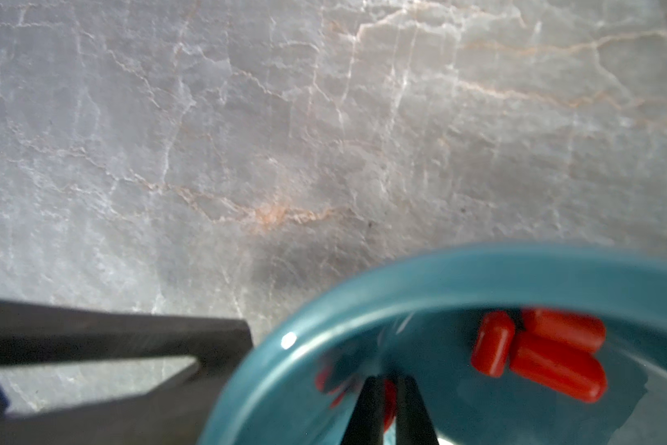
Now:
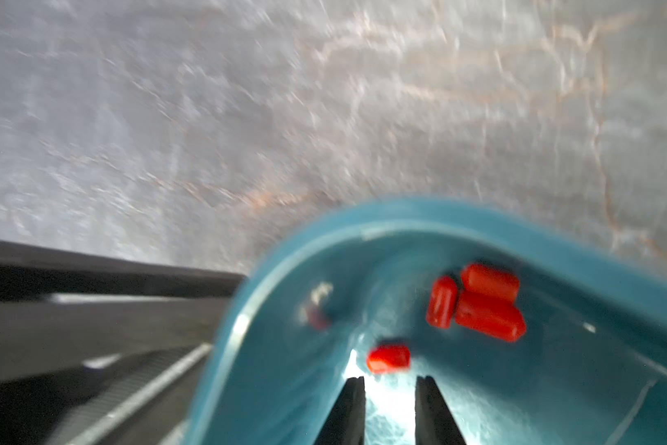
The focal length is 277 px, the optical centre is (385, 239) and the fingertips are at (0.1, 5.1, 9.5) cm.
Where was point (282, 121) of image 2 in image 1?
[301, 118]
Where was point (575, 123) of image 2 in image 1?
out of view
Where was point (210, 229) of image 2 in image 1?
[208, 245]
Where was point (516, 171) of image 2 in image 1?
[611, 200]
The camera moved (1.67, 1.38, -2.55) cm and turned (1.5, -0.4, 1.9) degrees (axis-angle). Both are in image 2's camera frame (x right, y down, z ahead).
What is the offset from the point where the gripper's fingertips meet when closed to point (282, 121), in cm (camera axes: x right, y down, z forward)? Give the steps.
Match in image 1: (301, 118)
Lens distortion: small
With the camera's turn undone = (301, 118) rotated by (-1.5, 0.4, -1.9) degrees = (300, 130)
Parallax in x = 300 - 282 = 18 px
Pixels from centre = 300 - 385 = -85 px
Depth = (focal length * move right - pixels from centre * move ahead) / parallax = (277 * 1.67 - (-85) * (-2.55)) / 18 = (462.59 - 216.75) / 18 = 245.84 / 18 = 13.7 cm
Right of the camera: about -5.1 cm
Down from the camera: about -5.4 cm
Offset = (right, down, depth) - fingertips = (-5.1, -5.4, 13.7) - (0.1, 5.1, 9.5) = (-5.2, -10.5, 4.2) cm
Would closing now pinch that exact spot? no
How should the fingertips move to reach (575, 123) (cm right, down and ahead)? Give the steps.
Match in image 1: out of view, so can't triangulate
Depth by eye: about 10.1 cm
Right of the camera: about 6.9 cm
Down from the camera: about -3.9 cm
Offset = (right, down, depth) - fingertips = (6.9, -3.9, 10.1) - (0.1, 5.1, 9.5) = (6.8, -9.0, 0.6) cm
Would closing now pinch that exact spot? no
